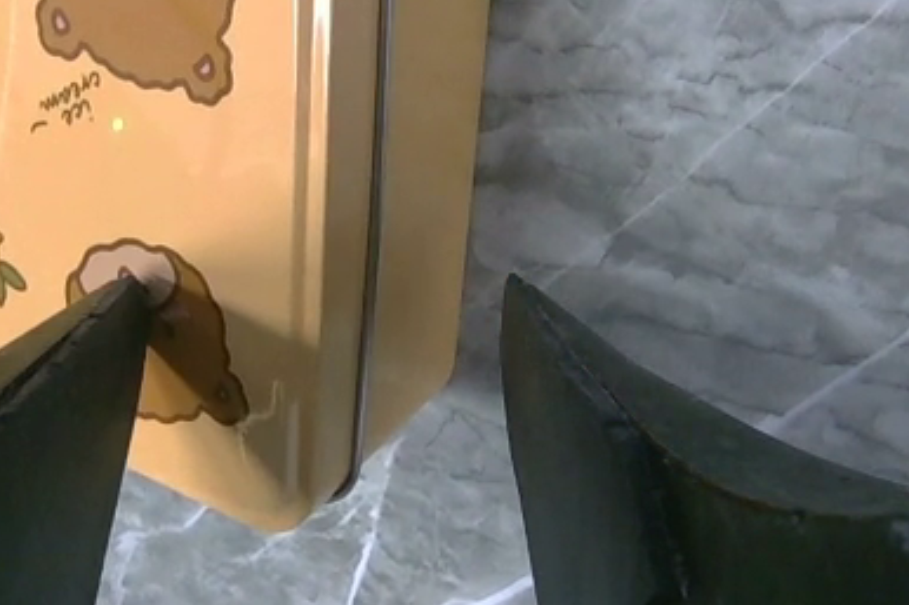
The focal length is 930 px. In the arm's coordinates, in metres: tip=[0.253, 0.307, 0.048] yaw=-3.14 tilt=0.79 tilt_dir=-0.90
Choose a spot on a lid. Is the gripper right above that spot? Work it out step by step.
Lid: at (55, 78)
Going straight down, the gripper lands at: (319, 305)
Error right in the picture ≈ -0.038 m
Error up in the picture ≈ 0.035 m
Picture right, in the arm's axes = (cos(yaw), sin(yaw)) = (cos(-3.14), sin(-3.14)) = (-1.000, -0.002)
Picture up, in the arm's axes = (-sin(yaw), cos(yaw)) = (0.002, -1.000)
Move = error right × picture right + error up × picture up = -0.038 × (-1.000, -0.002) + 0.035 × (0.002, -1.000) = (0.038, -0.035) m
Target = tip + move = (0.253, 0.307) + (0.038, -0.035) = (0.291, 0.272) m
Length of the move = √(0.038² + (-0.035)²) = 0.052 m
Lined up (within 0.02 m)? 0.052 ≥ 0.02, so no
